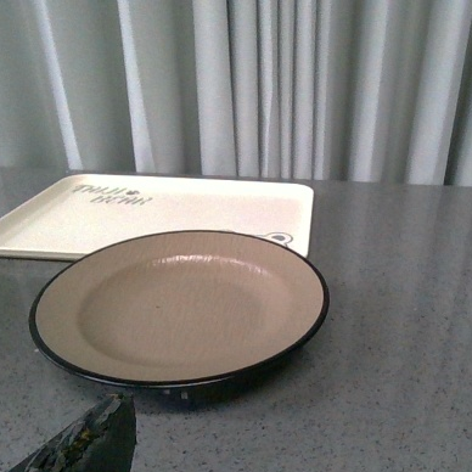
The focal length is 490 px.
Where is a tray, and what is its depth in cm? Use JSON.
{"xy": [85, 213], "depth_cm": 64.9}
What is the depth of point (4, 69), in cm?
77.0
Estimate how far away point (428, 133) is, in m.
0.752
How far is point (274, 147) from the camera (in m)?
0.766
